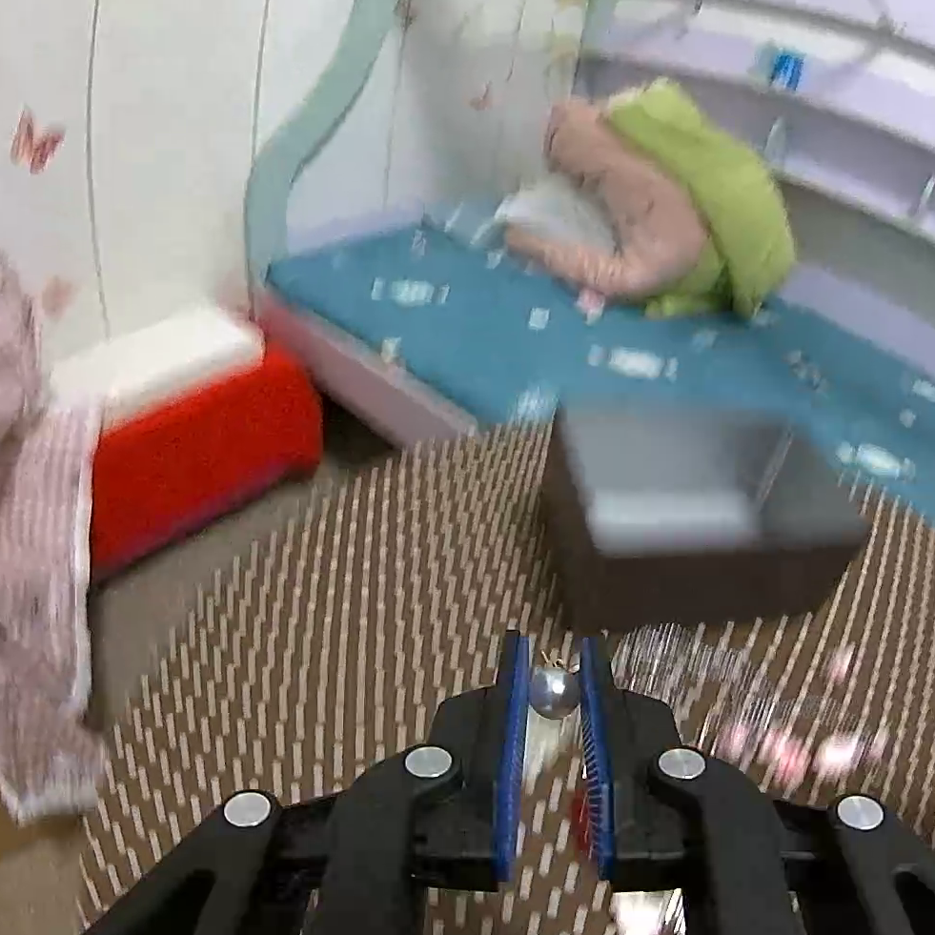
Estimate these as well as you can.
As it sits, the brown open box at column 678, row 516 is 6.8 centimeters tall.
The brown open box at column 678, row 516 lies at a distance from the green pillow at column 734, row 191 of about 126.4 centimeters.
